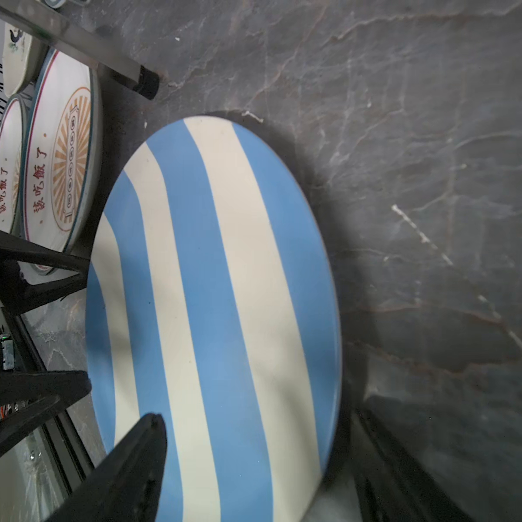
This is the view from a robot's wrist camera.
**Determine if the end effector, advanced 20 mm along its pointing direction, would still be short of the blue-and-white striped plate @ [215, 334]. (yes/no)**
Yes

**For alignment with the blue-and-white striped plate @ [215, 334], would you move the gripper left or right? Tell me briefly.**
To grasp the blue-and-white striped plate @ [215, 334], the jaws have to slide left.

